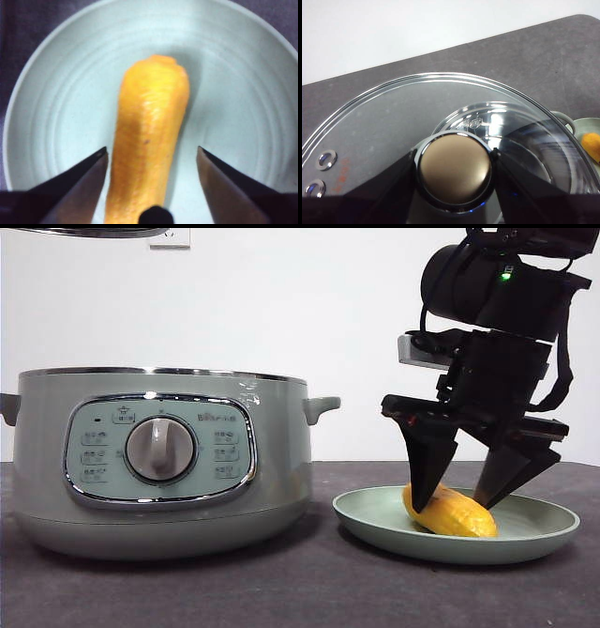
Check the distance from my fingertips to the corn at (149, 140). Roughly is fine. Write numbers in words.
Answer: Two centimetres.
